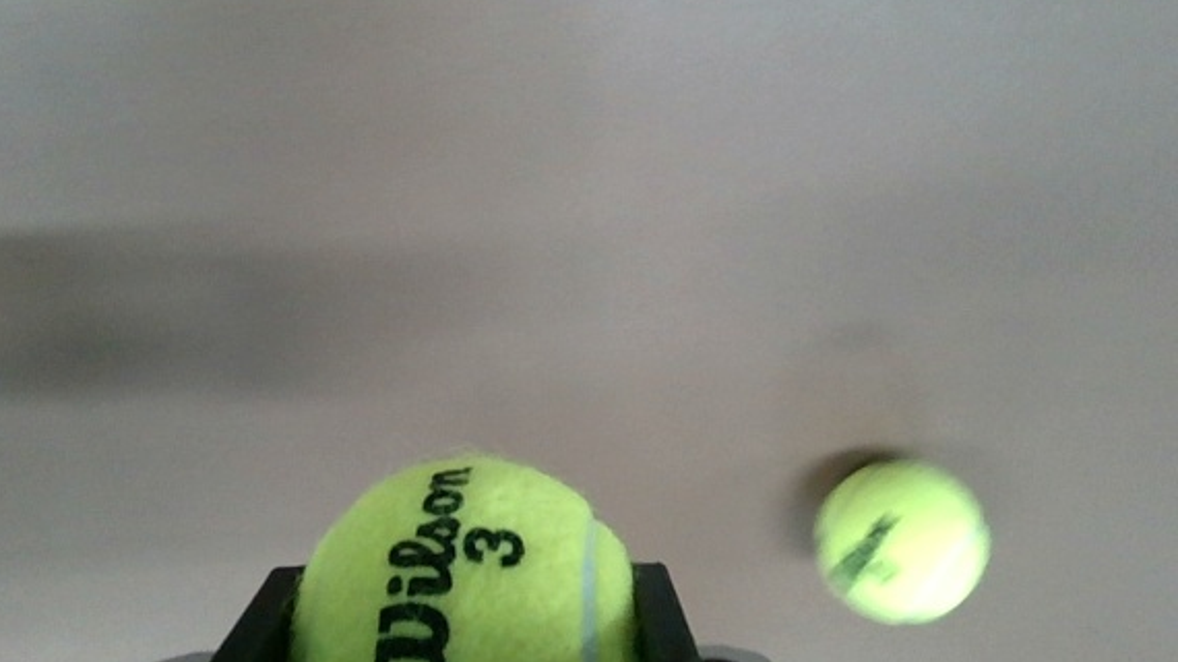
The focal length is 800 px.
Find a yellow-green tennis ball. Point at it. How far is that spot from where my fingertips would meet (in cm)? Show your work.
Where the fingertips would meet: pixel (468, 596), depth ≈ 16.4 cm
Yellow-green tennis ball: pixel (900, 530), depth ≈ 34.0 cm
Forward = object depth - fingertip depth = 34.0 - 16.4 = 17.6 cm
Right of the fingertips ≈ 17.3 cm
Down from the fingertips ≈ 3.7 cm
Straight-line distance = √(forward² + right² + down²) = √(17.6² + 17.3² + 3.7²) = 25.0 cm
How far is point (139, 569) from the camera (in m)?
0.40
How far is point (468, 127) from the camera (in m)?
0.31
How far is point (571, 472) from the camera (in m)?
0.38
